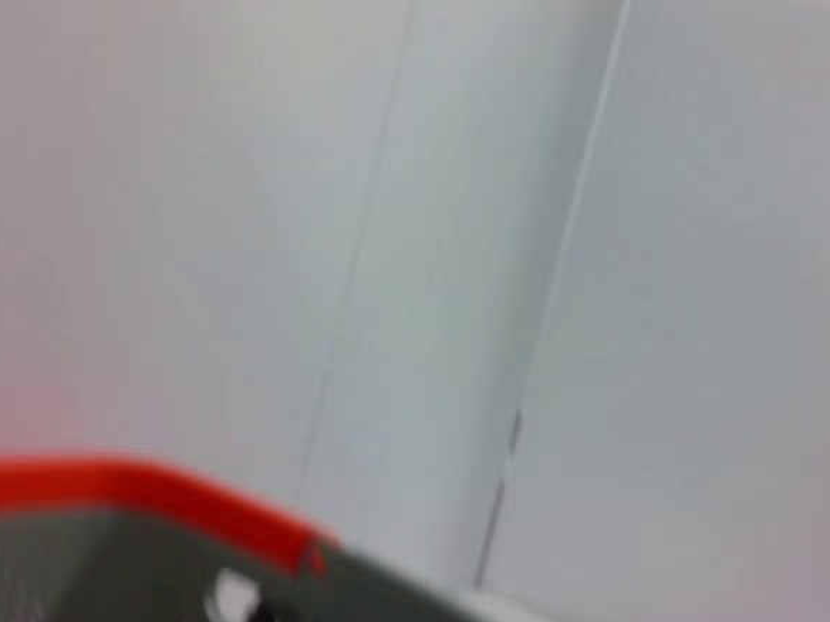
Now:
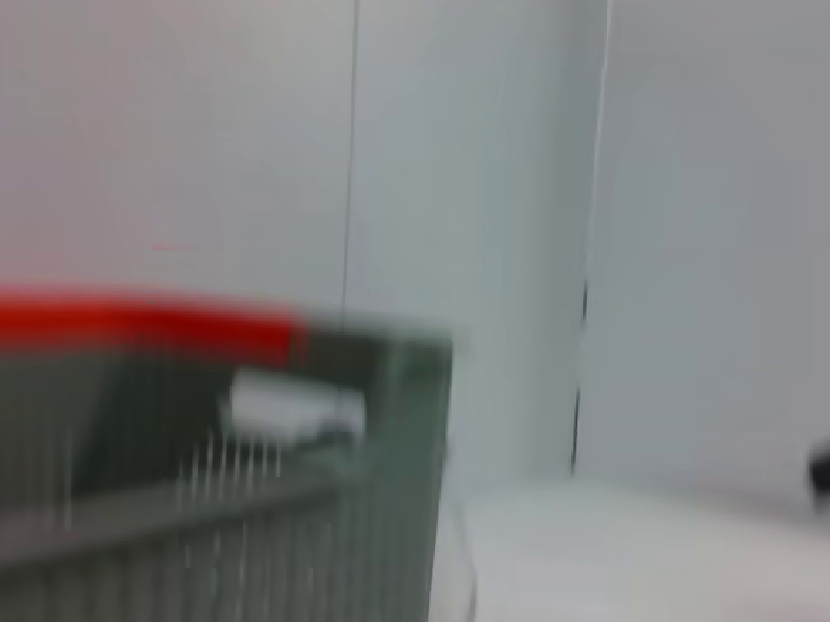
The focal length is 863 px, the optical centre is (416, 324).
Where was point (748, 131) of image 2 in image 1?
[695, 308]
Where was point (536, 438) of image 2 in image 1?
[445, 561]
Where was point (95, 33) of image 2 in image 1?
[137, 179]
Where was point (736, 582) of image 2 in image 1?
out of view
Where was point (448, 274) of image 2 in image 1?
[403, 408]
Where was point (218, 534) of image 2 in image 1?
out of view
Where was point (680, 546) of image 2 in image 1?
out of view
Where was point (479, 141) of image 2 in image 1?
[456, 280]
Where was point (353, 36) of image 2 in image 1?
[370, 181]
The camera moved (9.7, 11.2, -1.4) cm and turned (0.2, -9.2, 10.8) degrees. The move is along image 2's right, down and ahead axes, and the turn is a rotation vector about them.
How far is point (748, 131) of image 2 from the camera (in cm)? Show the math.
Match in image 1: (695, 308)
Lens distortion: small
With the camera's turn undone = (695, 308) rotated by (-0.2, 9.2, -10.8) degrees = (849, 241)
Disparity in y = 241 - 131 = 110 px
Pixels from centre = 241 - 324 = -83 px
Depth = (focal length × move down - pixels from centre × move ahead) / disparity = (863 × 11.2 - (-83) × (-1.4)) / 110 = (9665.6 - 116.2) / 110 = 9549.4 / 110 = 86.8 cm
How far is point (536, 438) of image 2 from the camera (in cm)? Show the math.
Match in image 1: (445, 561)
Lens distortion: small
With the camera's turn undone = (445, 561) rotated by (-0.2, 9.2, -10.8) degrees = (631, 547)
Disparity in y = 547 - 438 = 109 px
Pixels from centre = 547 - 324 = 223 px
Depth = (focal length × move down - pixels from centre × move ahead) / disparity = (863 × 11.2 - 223 × (-1.4)) / 109 = (9665.6 - (-312.2)) / 109 = 9977.8 / 109 = 91.5 cm
